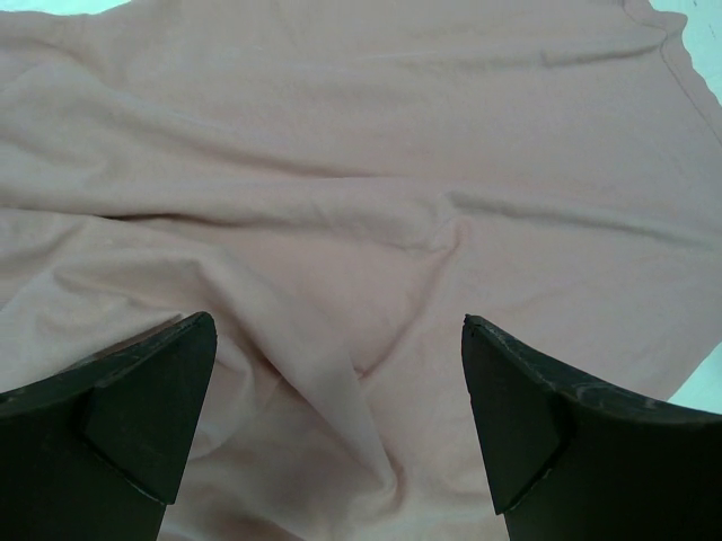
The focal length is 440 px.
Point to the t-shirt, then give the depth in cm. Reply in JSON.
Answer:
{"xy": [361, 169], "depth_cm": 28.4}

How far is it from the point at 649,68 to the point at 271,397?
40.1 cm

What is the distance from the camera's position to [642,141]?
1.186 ft

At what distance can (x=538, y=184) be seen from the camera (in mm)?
327

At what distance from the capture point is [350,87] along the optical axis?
28.6cm

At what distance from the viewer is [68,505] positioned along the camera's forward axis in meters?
0.075

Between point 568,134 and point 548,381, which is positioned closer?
point 548,381

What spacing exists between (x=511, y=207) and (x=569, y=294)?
79mm

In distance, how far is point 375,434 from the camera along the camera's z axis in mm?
270

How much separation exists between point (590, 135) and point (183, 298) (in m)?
0.323

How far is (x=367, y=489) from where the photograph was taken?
0.880 feet

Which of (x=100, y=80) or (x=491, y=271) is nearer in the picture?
(x=100, y=80)

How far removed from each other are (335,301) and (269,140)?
105mm

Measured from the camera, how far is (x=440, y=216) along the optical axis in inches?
11.76

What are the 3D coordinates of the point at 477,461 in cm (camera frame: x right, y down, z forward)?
(8.4, 12.5, 29.5)

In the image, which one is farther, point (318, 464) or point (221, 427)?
point (318, 464)

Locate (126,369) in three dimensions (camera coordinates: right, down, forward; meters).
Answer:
(-0.048, 0.020, 0.094)

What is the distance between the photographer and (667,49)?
37.5 centimetres
